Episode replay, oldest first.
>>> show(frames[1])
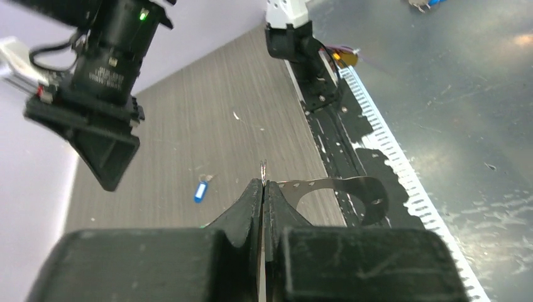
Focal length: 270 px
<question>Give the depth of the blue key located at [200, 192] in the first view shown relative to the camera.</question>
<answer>58.4 cm</answer>
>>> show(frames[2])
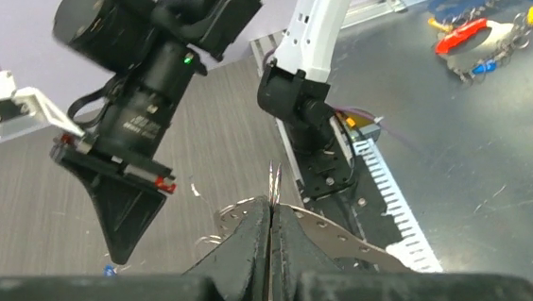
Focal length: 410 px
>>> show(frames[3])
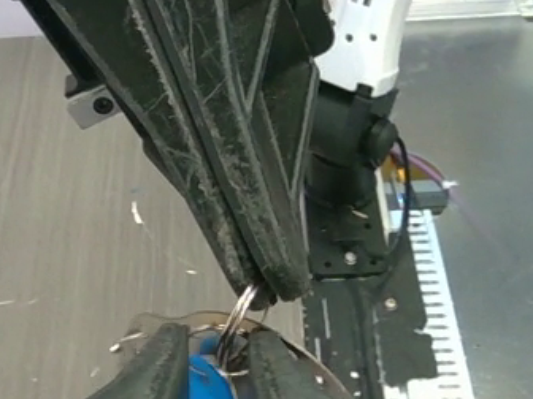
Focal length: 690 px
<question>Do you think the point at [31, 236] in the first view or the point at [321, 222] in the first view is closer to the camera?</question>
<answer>the point at [321, 222] in the first view</answer>
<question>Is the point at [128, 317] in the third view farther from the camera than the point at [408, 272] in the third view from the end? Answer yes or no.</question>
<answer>yes</answer>
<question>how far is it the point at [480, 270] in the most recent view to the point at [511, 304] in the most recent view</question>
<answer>4.1 cm</answer>
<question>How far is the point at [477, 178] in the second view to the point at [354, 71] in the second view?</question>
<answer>28.7 cm</answer>
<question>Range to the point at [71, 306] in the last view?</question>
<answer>59.6 cm</answer>
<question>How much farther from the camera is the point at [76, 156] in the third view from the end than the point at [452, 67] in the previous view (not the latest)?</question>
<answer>20.9 cm</answer>
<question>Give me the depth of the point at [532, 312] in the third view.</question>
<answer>58.7 cm</answer>
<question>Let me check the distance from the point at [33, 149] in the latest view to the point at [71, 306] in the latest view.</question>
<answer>20.5 cm</answer>
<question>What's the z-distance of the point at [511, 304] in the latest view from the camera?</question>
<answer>59.2 cm</answer>
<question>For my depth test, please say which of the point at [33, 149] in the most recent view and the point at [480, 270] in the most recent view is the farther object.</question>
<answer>the point at [33, 149] in the most recent view</answer>
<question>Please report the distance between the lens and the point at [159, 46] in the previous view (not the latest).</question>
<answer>34.4 cm</answer>
